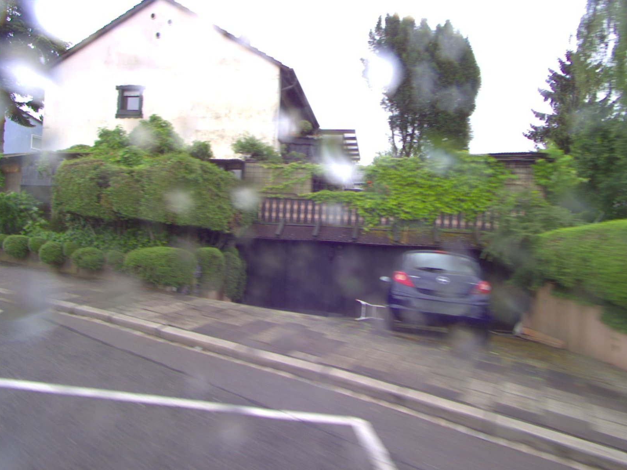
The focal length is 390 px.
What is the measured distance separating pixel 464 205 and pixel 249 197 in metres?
5.89

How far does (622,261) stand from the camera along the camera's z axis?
4841 millimetres

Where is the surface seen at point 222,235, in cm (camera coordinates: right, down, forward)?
(-273, 3, 1157)

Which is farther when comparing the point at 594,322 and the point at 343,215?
the point at 343,215

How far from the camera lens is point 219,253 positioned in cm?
922

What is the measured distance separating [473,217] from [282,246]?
5408mm

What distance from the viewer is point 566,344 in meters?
7.66

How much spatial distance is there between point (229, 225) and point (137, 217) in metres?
3.70

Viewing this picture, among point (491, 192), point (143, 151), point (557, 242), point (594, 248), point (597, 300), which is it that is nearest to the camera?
point (594, 248)

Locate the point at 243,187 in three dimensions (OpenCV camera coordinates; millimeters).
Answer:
(-1959, -1279, 10759)

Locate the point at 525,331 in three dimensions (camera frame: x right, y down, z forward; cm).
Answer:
(536, 237, 977)

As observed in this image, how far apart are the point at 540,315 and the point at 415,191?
4.23 metres

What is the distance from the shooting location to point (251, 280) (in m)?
11.6

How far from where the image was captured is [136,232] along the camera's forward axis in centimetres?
892

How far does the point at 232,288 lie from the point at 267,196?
294 cm

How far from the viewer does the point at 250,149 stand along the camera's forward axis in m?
12.1

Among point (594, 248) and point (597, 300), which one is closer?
point (594, 248)

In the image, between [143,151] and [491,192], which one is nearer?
[143,151]

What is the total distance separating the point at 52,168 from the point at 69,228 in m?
1.68

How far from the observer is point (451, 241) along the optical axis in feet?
33.4

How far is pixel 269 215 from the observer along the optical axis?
11508 millimetres

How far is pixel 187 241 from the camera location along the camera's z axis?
958 centimetres

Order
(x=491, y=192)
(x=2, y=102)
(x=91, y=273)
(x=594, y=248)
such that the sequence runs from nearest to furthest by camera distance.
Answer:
(x=594, y=248)
(x=91, y=273)
(x=491, y=192)
(x=2, y=102)
